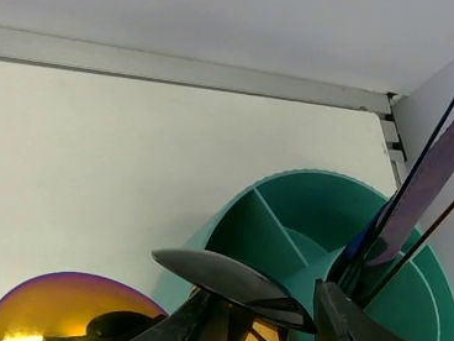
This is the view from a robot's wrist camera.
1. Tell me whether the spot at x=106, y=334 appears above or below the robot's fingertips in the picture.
Below.
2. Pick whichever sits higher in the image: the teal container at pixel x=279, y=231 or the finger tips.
The teal container at pixel x=279, y=231.
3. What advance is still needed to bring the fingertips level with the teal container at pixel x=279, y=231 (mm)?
51 mm.
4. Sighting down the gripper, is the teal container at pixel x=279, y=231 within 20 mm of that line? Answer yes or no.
No.
